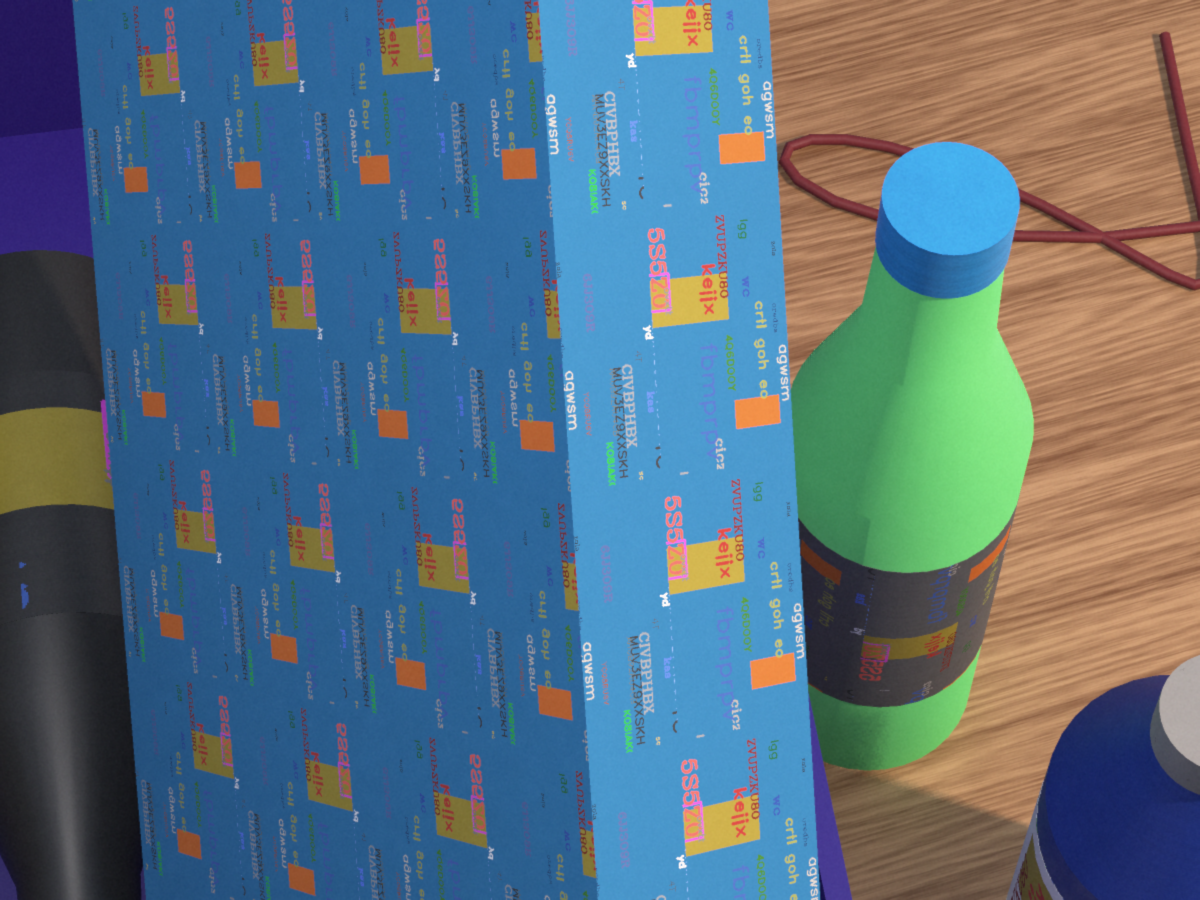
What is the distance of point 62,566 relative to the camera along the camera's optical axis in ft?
2.716

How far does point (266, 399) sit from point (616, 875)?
149mm

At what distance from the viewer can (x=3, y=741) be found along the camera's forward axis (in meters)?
0.809

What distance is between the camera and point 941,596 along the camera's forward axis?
2.574 ft

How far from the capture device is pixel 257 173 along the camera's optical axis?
27.63 inches

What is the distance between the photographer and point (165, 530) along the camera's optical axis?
757 millimetres

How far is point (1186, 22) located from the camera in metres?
1.003

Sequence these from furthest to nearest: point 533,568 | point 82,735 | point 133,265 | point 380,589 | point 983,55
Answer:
1. point 983,55
2. point 82,735
3. point 133,265
4. point 380,589
5. point 533,568

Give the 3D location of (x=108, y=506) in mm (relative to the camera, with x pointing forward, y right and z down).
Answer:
(844, -131, 15)

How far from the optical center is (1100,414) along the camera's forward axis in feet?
3.046

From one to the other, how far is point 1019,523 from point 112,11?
0.312 meters

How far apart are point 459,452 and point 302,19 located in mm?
104

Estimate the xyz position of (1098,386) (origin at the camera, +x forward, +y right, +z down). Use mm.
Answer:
(933, 147, -19)

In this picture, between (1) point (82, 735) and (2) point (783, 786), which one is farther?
(1) point (82, 735)

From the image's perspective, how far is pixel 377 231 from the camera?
66.4 cm

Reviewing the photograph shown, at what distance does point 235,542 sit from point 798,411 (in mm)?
139

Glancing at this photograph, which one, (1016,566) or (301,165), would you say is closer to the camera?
(301,165)
